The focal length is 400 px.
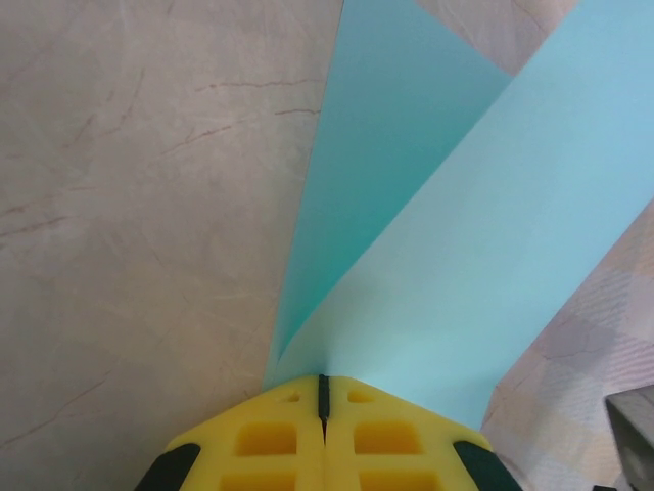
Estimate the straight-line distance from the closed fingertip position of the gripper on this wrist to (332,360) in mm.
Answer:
9

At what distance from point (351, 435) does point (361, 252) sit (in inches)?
1.56

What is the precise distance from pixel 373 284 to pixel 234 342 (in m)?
0.04

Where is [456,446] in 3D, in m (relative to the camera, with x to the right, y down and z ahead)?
(0.021, 0.030, 0.060)

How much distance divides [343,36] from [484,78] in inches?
1.93

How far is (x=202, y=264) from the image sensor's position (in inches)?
2.69

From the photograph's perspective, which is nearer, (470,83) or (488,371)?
(470,83)

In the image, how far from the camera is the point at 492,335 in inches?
5.54

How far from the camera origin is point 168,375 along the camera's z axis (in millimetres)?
69

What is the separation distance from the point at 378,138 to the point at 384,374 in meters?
0.06

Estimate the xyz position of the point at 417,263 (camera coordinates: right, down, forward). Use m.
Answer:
(0.025, 0.004, 0.103)

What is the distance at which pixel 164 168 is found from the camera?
0.06 metres

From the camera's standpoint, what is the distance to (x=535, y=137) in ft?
0.41

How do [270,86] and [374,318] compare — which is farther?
[374,318]

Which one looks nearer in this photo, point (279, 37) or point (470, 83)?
point (279, 37)

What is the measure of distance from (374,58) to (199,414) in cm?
7.7

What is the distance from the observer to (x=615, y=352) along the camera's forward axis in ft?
0.91

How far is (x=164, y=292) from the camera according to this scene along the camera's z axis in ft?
0.21

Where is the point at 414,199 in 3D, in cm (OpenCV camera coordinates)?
(2.3, -1.1, 9.7)

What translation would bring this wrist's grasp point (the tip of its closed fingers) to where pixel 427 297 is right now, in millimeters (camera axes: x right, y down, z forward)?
(28, -21, 17)

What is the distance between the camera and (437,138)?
3.85 inches

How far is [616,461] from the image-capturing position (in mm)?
387

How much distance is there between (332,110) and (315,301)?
3.9cm

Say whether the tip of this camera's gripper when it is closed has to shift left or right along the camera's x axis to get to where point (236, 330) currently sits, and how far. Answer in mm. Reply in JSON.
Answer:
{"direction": "left", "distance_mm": 17}

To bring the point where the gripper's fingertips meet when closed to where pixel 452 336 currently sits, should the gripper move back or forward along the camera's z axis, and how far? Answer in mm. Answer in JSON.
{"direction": "forward", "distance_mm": 31}

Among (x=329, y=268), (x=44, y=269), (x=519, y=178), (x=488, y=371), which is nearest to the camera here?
(x=44, y=269)

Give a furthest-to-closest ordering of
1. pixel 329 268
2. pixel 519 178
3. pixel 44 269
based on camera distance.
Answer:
1. pixel 519 178
2. pixel 329 268
3. pixel 44 269
